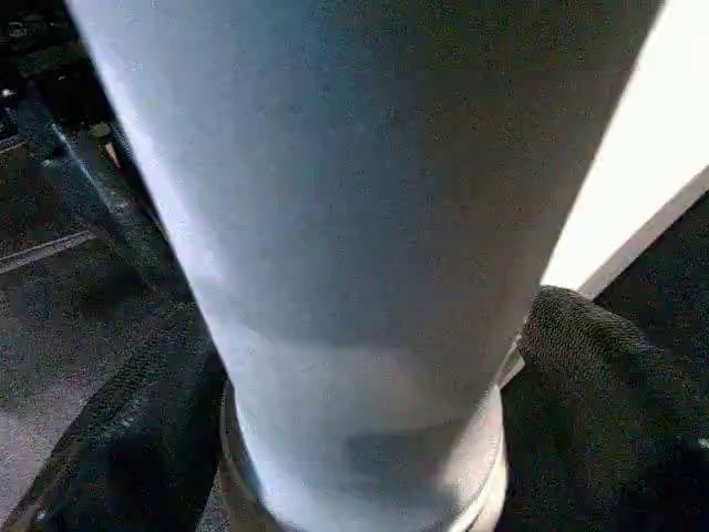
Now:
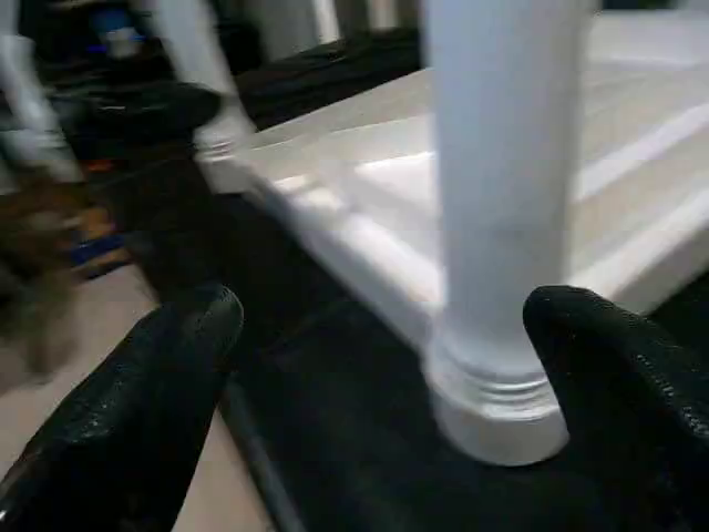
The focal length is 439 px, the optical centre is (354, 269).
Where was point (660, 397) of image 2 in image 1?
on the gripper
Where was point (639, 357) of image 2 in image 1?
on the gripper
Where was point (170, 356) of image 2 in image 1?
on the gripper
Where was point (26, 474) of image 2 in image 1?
on the gripper
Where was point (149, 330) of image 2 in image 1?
on the gripper
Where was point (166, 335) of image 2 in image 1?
on the gripper
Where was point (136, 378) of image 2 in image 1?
on the gripper
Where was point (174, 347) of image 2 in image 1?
on the gripper
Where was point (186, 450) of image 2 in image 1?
on the gripper
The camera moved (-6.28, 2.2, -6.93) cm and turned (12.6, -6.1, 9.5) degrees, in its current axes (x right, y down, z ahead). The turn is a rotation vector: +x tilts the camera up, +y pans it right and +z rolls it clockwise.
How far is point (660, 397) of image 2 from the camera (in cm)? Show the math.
In image 1: it moves with the camera, so can't triangulate
Depth: about 6.2 cm
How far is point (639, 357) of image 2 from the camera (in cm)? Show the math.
In image 1: it moves with the camera, so can't triangulate
Depth: about 6.6 cm
